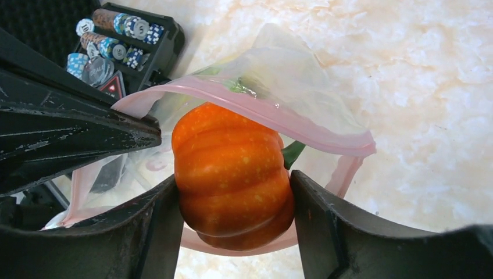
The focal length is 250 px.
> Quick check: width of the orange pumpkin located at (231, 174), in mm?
around 50 millimeters
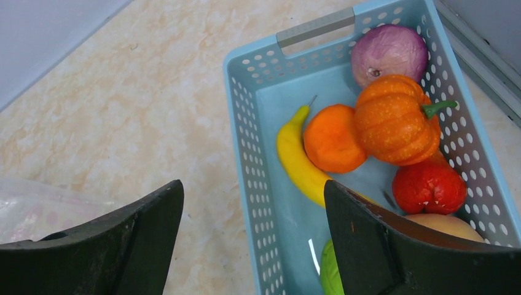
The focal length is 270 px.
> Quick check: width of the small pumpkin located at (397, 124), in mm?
around 77 millimeters
